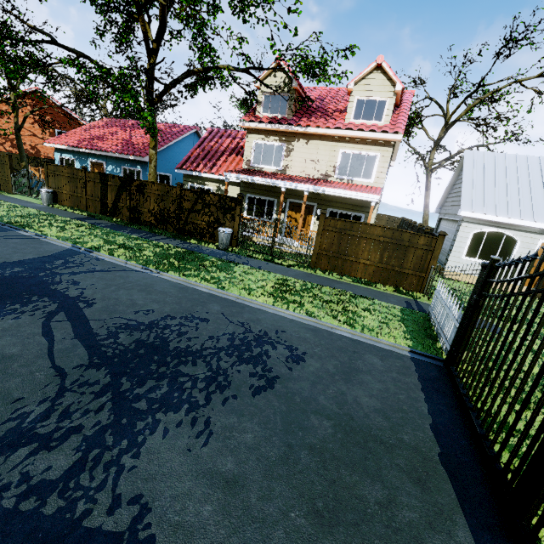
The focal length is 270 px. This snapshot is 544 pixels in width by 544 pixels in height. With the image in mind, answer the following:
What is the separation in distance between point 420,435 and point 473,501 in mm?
907

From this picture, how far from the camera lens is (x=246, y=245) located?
1373 cm

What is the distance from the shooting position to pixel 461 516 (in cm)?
305

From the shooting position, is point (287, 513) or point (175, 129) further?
point (175, 129)

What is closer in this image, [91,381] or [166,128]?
[91,381]

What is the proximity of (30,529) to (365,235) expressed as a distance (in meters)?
10.9

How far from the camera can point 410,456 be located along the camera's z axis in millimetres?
3691

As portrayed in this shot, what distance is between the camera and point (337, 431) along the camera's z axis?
3.91 m

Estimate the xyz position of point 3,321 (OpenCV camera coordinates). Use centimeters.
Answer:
(-506, 94, 513)

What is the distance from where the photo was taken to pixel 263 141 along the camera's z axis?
50.7 ft

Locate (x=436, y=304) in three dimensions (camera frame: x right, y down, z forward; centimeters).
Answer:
(495, 98, 818)

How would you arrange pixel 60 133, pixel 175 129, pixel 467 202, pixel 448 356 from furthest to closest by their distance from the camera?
pixel 60 133, pixel 175 129, pixel 467 202, pixel 448 356

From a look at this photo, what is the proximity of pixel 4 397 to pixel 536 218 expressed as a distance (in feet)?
57.8

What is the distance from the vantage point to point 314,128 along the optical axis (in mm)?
13891

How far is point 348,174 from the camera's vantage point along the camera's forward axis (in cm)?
1426

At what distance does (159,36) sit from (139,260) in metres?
11.5

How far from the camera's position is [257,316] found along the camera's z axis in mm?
7031

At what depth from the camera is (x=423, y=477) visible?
343 cm

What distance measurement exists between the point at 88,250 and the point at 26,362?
6.74 meters

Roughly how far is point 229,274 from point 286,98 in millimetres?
10865

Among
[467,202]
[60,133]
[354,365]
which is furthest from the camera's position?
[60,133]

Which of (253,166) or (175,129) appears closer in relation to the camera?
(253,166)

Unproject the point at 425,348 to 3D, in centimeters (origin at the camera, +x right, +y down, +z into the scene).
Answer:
(383, 192, 678)
